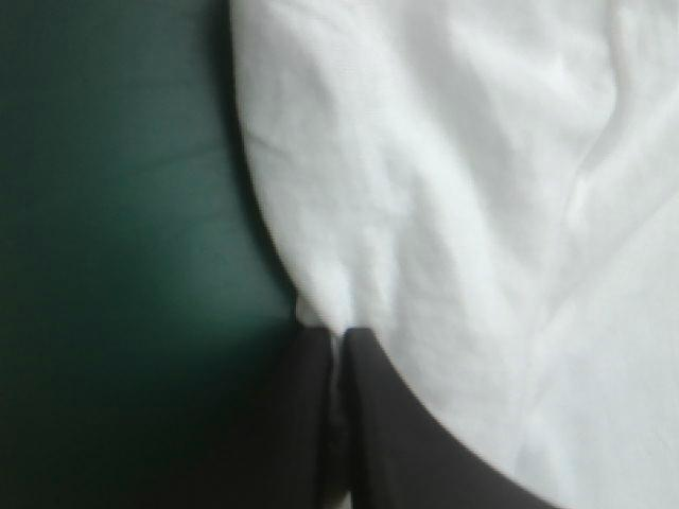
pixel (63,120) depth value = 0.104 m
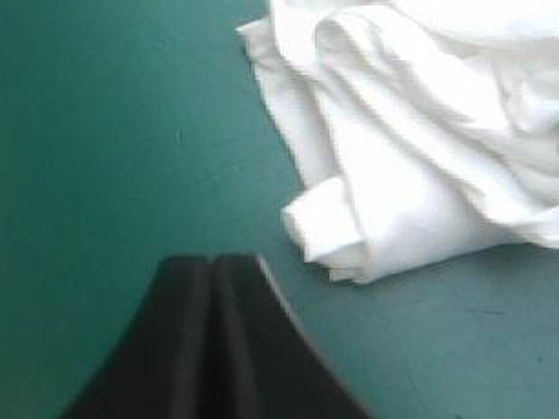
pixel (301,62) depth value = 0.403 m
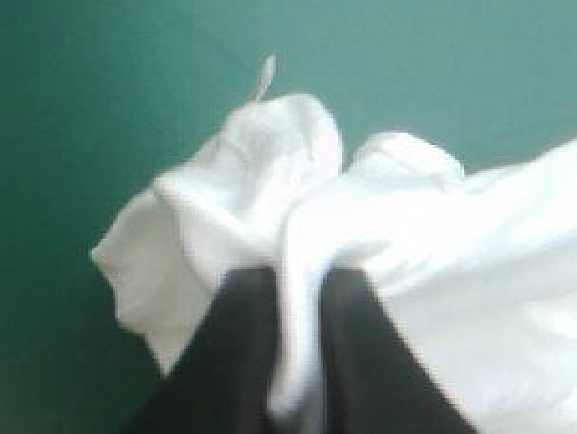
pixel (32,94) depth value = 0.306 m
